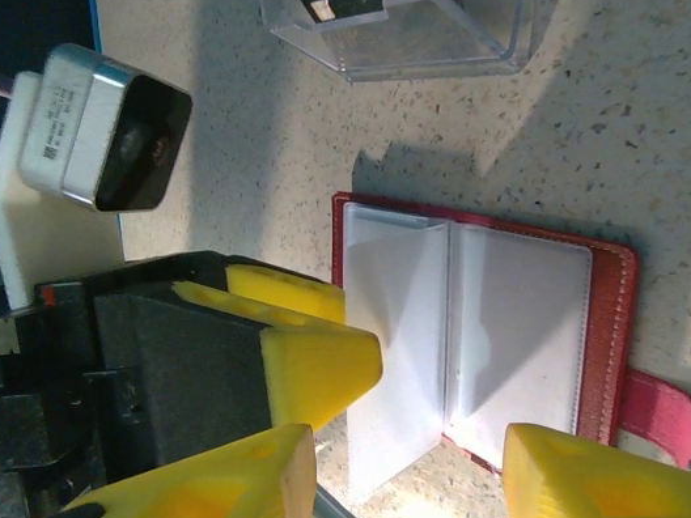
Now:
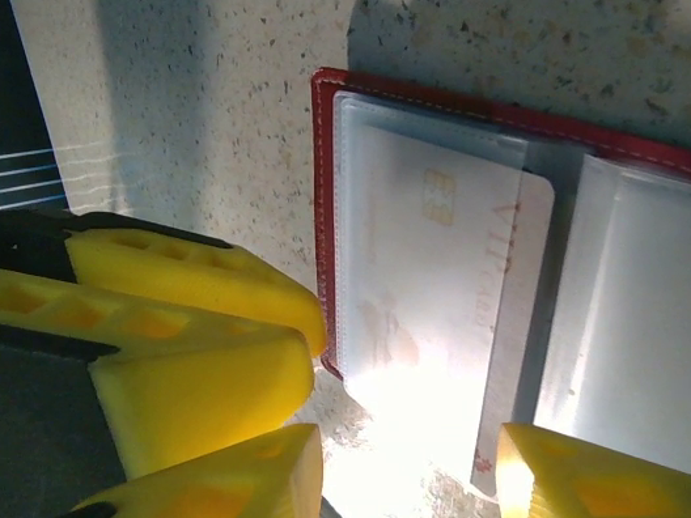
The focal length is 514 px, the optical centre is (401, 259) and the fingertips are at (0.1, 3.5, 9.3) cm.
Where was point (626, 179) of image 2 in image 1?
[465, 230]
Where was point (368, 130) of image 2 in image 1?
[360, 220]
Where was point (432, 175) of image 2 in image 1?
[389, 239]
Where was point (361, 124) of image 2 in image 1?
[357, 218]
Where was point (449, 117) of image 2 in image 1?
[396, 211]
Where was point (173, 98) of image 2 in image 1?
[241, 214]
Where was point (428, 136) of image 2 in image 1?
[387, 220]
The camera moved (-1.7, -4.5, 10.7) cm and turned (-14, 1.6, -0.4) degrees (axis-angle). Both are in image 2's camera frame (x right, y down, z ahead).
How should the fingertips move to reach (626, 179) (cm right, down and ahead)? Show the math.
Same point in image 1: (465, 230)
Lens distortion: small
With the camera's turn undone = (465, 230) rotated by (14, -1.6, 0.4) degrees = (454, 100)
Disparity in x = 454 - 626 = -172 px
Pixels from centre = 454 - 401 = 53 px
Depth = (focal length * move right - pixels from centre * move ahead) / disparity = (514 * (-1.7) - 53 * 10.7) / (-172) = (-873.8 - 567.1) / (-172) = -1440.9 / (-172) = 8.4 cm
Right of the camera = (x - centre x) * depth / focal length = (626 - 401) * 8.4 / 514 = 3.7 cm
Down from the camera = (y - centre y) * depth / focal length = (179 - 259) * 8.4 / 514 = -1.3 cm
From the fingertips = (right, down, depth) - fingertips = (3.7, -1.3, 8.4) - (0.1, 3.5, 9.3) = (3.6, -4.8, -0.9) cm
Is that point where the fingertips would close? no
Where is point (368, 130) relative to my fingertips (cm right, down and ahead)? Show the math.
Same point in image 1: (360, 220)
Lens distortion: small
With the camera's turn undone = (360, 220) rotated by (14, -1.6, 0.4) degrees = (344, 88)
Disparity in y = 88 - 130 = -42 px
Pixels from centre = 88 - 259 = -171 px
Depth = (focal length * move down - pixels from centre * move ahead) / disparity = (514 * (-4.5) - (-171) * 10.7) / (-42) = (-2313 - (-1829.7)) / (-42) = -483.3 / (-42) = 11.5 cm
Right of the camera = (x - centre x) * depth / focal length = (368 - 401) * 11.5 / 514 = -0.7 cm
Down from the camera = (y - centre y) * depth / focal length = (130 - 259) * 11.5 / 514 = -2.9 cm
From the fingertips = (right, down, depth) - fingertips = (-0.7, -2.9, 11.5) - (0.1, 3.5, 9.3) = (-0.8, -6.4, 2.2) cm
Is that point where the fingertips would close? no
